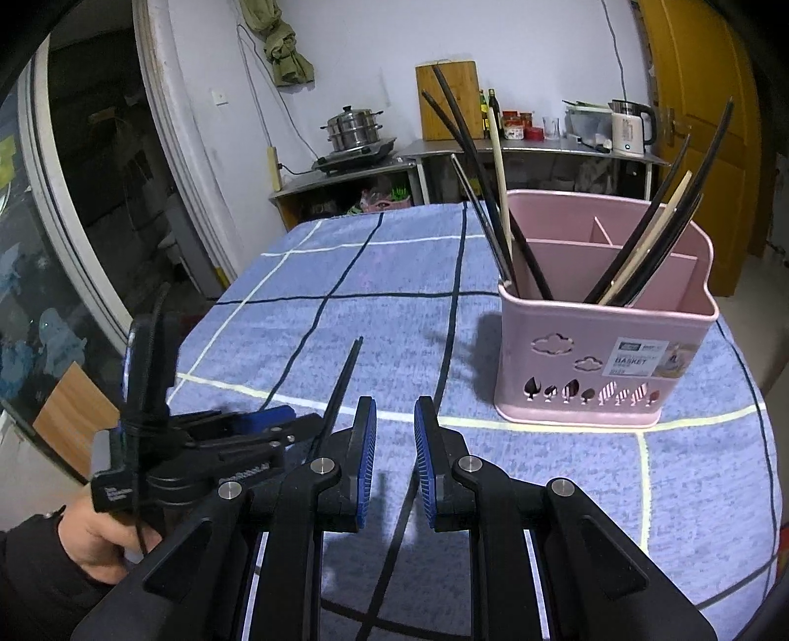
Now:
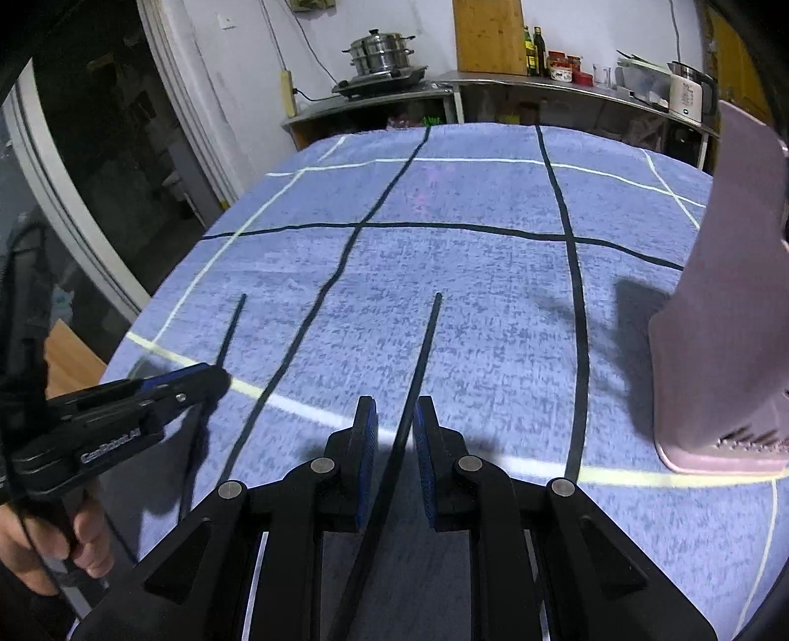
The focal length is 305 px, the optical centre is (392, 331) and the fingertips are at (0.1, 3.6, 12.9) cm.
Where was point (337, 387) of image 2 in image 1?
[310, 387]
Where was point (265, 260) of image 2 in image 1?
[266, 321]
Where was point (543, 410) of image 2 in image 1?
[418, 390]
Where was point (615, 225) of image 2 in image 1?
[495, 277]
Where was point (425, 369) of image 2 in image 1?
[352, 374]
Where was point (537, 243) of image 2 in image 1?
[433, 299]
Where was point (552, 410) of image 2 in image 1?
[423, 389]
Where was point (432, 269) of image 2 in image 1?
[367, 322]
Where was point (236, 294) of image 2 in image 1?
[248, 341]
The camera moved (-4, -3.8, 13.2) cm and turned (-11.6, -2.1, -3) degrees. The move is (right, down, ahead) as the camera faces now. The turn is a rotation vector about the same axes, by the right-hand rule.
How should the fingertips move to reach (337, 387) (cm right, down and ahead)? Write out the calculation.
In image 1: (310, 387)
Lens distortion: small
Without the rotation = (310, 387) rotated by (11.6, 2.1, 3) degrees = (322, 320)
Parallax in y = 320 - 387 = -67 px
Pixels from centre = 320 - 331 = -11 px
Depth = (focal length * move down - pixels from centre * move ahead) / parallax = (305 * (-3.8) - (-11) * 13.2) / (-67) = (-1159 - (-145.2)) / (-67) = -1013.8 / (-67) = 15.1 cm
Right of the camera = (x - centre x) * depth / focal length = (337 - 392) * 15.1 / 305 = -2.7 cm
Down from the camera = (y - centre y) * depth / focal length = (387 - 331) * 15.1 / 305 = 2.8 cm
From the fingertips = (right, down, depth) - fingertips = (-2.7, 2.8, 15.1) - (0.1, 3.6, 12.9) = (-2.8, -0.8, 2.2) cm
Between the fingers? no
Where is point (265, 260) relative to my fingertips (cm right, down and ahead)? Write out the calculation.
In image 1: (266, 321)
Lens distortion: too large to triangulate
Depth by eye: about 24.8 cm
Right of the camera: about -11.3 cm
Down from the camera: about -6.4 cm
From the fingertips = (right, down, depth) - fingertips = (-11.3, -6.4, 24.8) - (0.1, 3.6, 12.9) = (-11.4, -10.0, 11.9) cm
Between the fingers? no
